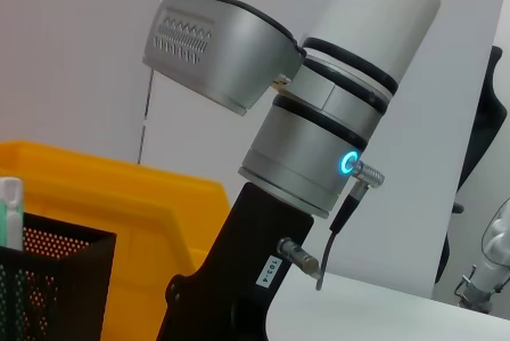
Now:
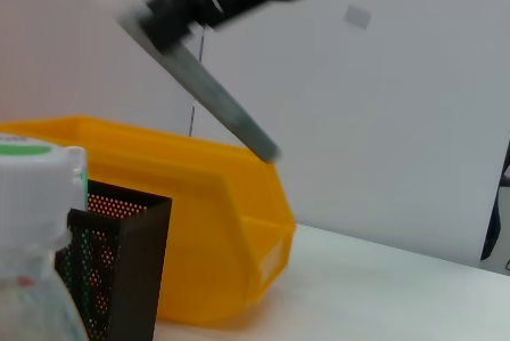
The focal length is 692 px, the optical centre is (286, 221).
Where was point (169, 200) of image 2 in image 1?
[113, 235]
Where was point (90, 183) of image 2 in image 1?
[27, 216]
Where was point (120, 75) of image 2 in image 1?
[65, 98]
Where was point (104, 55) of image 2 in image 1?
[48, 77]
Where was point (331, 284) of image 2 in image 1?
[284, 318]
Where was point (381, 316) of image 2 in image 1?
out of view
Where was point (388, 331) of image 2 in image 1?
out of view
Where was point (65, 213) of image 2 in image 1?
out of view
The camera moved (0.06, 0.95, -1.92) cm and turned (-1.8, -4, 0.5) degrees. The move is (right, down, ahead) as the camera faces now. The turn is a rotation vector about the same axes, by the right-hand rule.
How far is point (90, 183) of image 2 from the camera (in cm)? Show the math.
Same point in image 1: (27, 216)
Lens distortion: small
Corrected for the turn = (27, 216) rotated by (1.8, 4, -0.5) degrees = (80, 197)
Parallax in y = 197 - 183 = 14 px
Pixels from centre = 197 - 221 = -24 px
Depth = (focal length × move down - pixels from centre × move ahead) / parallax = (692 × 0.95 - (-24) × (-1.92)) / 14 = (657.4 - 46.08) / 14 = 611.32 / 14 = 43.7 cm
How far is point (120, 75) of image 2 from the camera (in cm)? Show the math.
Same point in image 1: (65, 98)
Lens distortion: small
Corrected for the turn = (65, 98) rotated by (1.8, 4, -0.5) degrees = (115, 80)
Parallax in x = 115 - 120 = -5 px, too small to triangulate
Depth ≈ 75.6 cm
